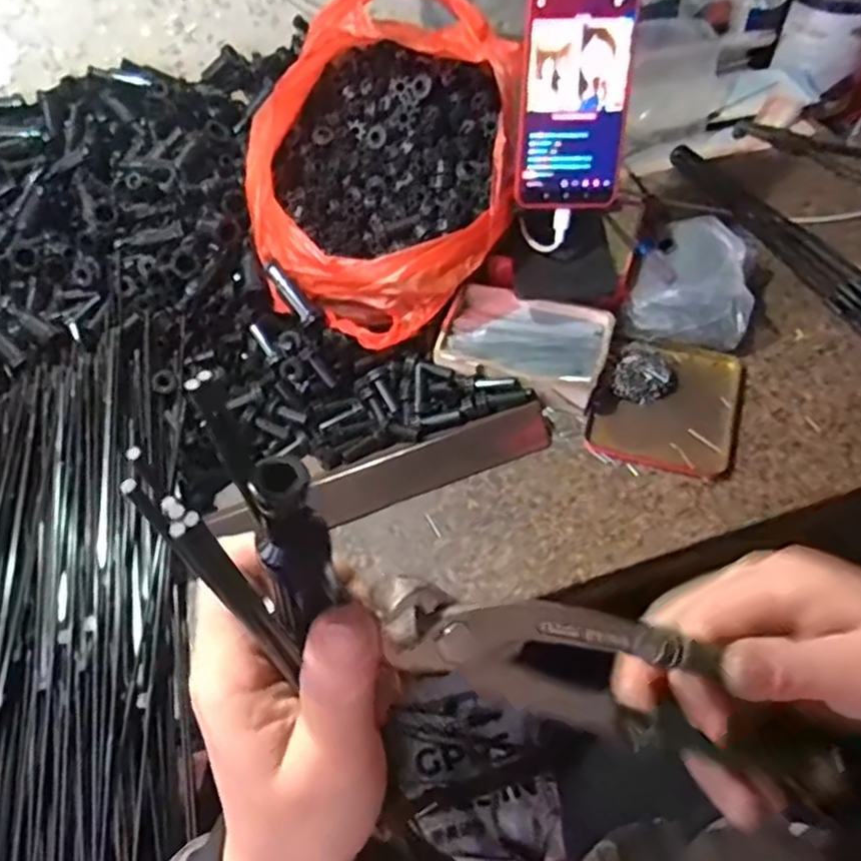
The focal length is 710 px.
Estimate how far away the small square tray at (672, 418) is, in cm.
55.6
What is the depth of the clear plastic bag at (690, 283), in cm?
58.7
